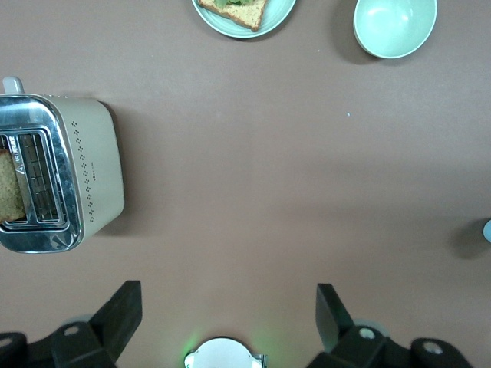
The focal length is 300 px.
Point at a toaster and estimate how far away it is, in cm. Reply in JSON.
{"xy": [58, 138], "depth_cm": 43.6}
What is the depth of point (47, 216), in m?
0.474
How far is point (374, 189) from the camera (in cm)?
61.9
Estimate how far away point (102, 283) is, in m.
0.693
